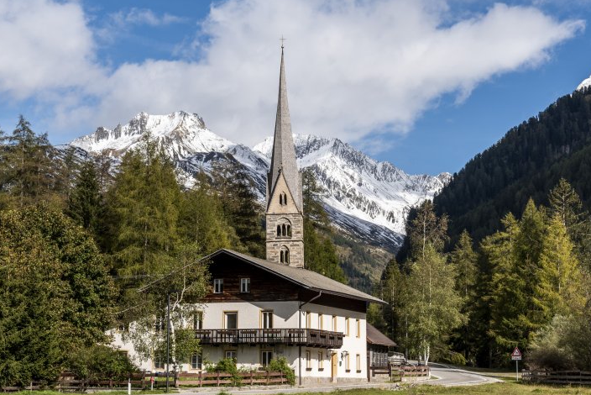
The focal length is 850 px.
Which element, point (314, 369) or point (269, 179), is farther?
point (269, 179)

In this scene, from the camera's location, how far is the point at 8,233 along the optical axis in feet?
163

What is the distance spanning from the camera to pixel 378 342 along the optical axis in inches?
3109

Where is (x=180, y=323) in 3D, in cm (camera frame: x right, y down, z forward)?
(-655, 722, 4839)

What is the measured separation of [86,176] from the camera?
63668 millimetres

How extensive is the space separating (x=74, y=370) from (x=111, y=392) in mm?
3686

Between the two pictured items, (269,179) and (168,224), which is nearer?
(168,224)

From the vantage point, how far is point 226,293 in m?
58.6

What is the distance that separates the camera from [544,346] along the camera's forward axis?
5866cm

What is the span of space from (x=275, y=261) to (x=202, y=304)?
16.3 metres

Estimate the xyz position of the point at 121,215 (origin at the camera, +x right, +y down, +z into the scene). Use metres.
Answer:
(-13.16, 1.36, 63.80)

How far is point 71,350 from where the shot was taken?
47.0 metres

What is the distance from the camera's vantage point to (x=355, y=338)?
68399 mm

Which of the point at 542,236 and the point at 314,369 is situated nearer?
the point at 314,369

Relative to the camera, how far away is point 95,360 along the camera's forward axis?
46.8 meters

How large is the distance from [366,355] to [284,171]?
58.4ft

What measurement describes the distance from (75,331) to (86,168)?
1845 cm

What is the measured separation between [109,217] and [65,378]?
874 inches

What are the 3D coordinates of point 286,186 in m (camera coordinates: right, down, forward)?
(-0.79, -0.94, 75.80)

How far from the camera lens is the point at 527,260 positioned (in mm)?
76216

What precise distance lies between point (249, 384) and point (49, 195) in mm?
30698
